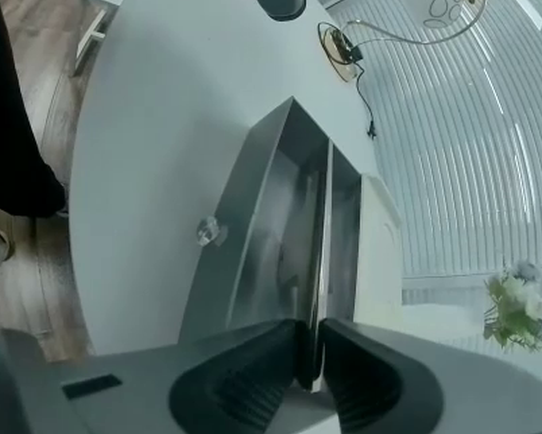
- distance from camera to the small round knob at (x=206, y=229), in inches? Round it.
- It's about 5 in away.
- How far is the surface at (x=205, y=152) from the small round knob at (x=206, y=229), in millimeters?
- The distance is about 74 mm.
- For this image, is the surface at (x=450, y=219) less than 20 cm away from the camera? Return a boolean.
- False
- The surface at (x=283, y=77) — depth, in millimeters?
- Estimated at 259 mm.
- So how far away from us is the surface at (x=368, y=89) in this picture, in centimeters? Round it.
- That's 54 cm.
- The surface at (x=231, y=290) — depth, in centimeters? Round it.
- The surface at (x=231, y=290) sits about 11 cm away.
